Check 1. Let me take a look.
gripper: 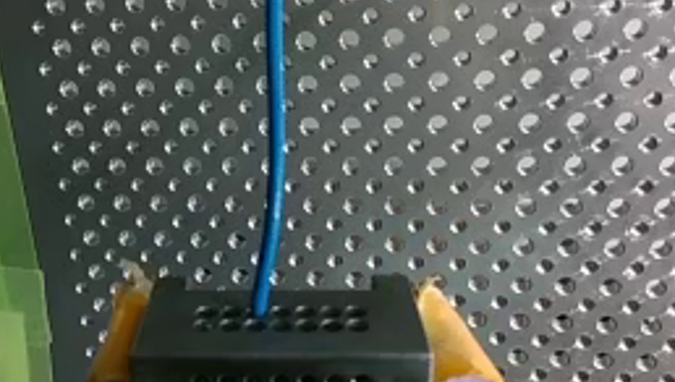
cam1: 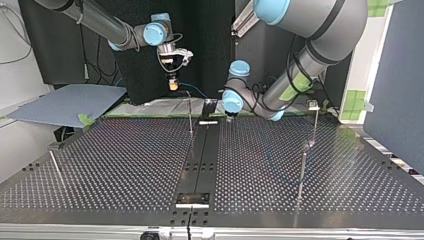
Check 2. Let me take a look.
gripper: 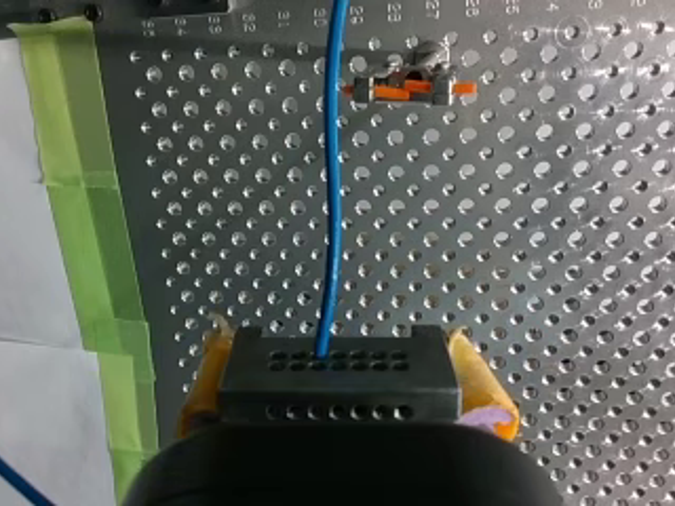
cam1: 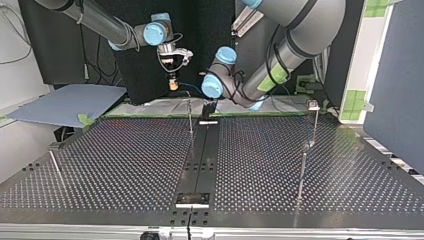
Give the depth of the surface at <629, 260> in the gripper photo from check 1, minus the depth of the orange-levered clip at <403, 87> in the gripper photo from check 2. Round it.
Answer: 18cm
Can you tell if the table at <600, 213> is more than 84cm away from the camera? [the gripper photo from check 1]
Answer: no
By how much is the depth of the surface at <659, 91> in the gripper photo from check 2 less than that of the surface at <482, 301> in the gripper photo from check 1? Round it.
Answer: 7cm
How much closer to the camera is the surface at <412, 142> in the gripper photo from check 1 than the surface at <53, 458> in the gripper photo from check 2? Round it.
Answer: 12cm
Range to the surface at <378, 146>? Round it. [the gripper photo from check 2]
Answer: 36cm
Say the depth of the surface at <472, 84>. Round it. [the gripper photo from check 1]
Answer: 36cm
